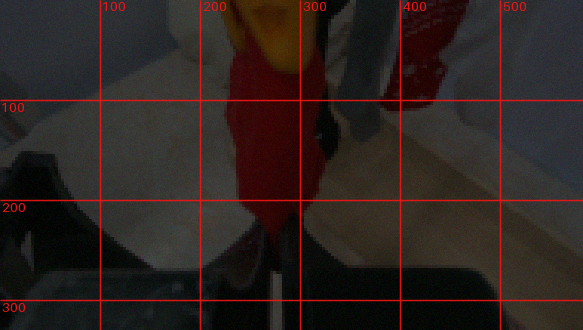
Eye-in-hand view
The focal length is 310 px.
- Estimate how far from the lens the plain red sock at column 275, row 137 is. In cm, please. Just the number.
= 9.6
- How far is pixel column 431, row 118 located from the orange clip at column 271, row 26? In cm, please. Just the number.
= 58.3
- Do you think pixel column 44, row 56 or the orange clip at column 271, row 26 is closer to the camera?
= orange clip at column 271, row 26
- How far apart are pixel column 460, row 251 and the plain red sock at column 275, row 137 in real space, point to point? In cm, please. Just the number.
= 46.0
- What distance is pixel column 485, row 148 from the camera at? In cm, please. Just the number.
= 55.8
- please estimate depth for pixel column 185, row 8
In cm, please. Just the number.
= 56.1
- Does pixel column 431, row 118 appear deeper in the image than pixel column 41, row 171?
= yes
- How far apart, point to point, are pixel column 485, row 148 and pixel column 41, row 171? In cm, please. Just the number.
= 62.6
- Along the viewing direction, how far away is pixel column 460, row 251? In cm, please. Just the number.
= 45.5
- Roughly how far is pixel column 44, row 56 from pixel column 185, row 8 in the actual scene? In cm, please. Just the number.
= 25.8
